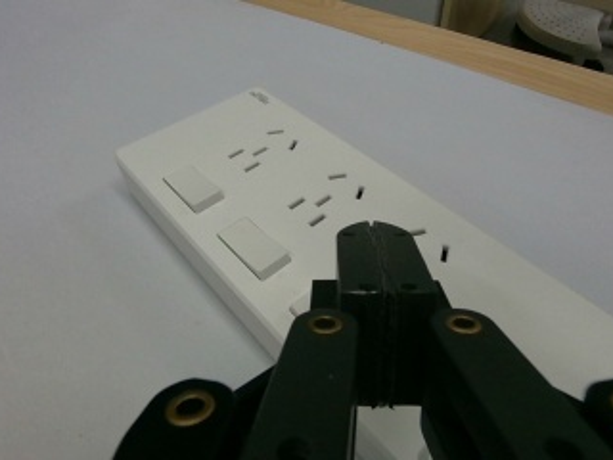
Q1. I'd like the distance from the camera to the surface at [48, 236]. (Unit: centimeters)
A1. 20.1 cm

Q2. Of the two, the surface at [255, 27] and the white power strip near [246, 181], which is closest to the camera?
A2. the white power strip near [246, 181]

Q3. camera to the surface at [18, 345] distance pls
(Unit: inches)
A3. 6.5 in

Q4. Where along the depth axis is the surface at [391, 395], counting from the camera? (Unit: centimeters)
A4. 7.9 cm

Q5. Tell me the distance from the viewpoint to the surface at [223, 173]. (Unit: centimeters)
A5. 18.6 cm

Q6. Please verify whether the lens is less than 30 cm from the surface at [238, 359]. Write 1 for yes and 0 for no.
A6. 1

